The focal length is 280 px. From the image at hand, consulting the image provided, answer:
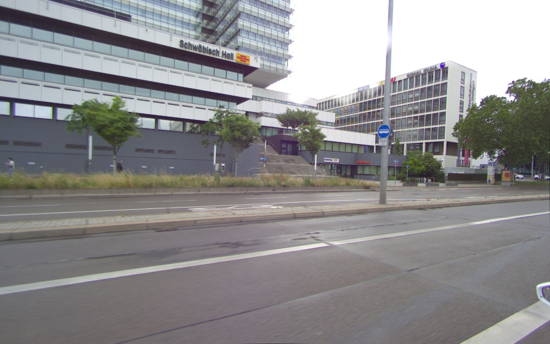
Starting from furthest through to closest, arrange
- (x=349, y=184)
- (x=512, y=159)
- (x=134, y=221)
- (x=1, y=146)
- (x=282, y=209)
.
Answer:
(x=512, y=159) > (x=1, y=146) > (x=349, y=184) > (x=282, y=209) > (x=134, y=221)

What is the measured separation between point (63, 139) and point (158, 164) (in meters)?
10.6

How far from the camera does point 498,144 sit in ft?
160

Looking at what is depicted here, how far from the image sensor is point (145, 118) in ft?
123

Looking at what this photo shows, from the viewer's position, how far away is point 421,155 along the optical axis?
58.3 metres

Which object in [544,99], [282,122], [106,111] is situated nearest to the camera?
[106,111]

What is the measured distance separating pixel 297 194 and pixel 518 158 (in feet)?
184

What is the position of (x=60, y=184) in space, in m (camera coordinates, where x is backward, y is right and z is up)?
(-15.78, -12.10, -0.57)

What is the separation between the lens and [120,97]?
19.0 metres

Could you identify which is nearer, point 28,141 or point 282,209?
point 282,209

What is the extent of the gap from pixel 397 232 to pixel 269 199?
29.3ft

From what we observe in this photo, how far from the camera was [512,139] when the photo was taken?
146 feet

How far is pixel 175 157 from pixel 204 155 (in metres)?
4.08

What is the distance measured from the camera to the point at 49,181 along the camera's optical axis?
51.4 ft

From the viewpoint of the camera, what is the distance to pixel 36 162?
103ft

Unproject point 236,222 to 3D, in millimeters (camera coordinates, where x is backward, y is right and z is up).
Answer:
(-8237, -1175, -1346)

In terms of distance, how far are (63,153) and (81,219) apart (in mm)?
33030

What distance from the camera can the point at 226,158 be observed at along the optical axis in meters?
42.8

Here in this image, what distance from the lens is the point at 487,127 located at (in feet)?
153

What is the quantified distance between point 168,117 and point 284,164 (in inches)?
794

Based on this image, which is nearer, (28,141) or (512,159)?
(28,141)

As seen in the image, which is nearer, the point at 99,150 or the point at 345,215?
the point at 345,215

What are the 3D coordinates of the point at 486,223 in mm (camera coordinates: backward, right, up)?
(-8706, 6466, -1453)
